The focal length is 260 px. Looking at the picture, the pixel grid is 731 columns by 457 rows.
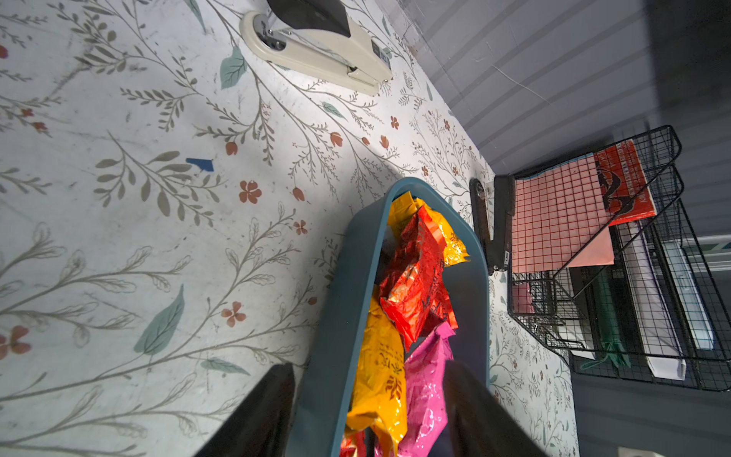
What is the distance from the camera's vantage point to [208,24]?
7.37 inches

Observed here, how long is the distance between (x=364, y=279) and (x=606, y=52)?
1.622 feet

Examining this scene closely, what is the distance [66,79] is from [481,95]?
50.5 centimetres

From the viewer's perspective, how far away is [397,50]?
36.4 centimetres

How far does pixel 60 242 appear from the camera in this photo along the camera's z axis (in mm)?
119

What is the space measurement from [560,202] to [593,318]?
24.1 centimetres

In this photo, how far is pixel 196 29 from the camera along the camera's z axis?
0.181 metres

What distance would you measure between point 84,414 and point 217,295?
6.8 centimetres

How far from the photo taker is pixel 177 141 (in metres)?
0.160

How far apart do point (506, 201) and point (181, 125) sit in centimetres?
41.0

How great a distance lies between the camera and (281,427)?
84mm

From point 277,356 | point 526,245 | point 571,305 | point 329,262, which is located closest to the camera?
point 277,356

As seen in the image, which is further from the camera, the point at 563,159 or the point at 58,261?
the point at 563,159

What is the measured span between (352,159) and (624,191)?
450mm

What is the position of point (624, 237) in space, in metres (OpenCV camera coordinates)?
(0.520, 0.018, 0.519)

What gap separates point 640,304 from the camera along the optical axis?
0.470 metres

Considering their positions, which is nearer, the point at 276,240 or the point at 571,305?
the point at 276,240

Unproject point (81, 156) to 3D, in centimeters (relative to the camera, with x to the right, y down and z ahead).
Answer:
(-14.3, -3.4, 13.0)

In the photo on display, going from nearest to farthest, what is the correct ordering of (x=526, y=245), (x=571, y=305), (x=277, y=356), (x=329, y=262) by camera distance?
1. (x=277, y=356)
2. (x=329, y=262)
3. (x=526, y=245)
4. (x=571, y=305)

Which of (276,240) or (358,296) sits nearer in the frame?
(358,296)

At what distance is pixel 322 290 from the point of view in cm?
20.8

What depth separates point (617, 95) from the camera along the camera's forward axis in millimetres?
419

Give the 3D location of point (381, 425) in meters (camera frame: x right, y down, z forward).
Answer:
(0.009, 0.108, 0.150)
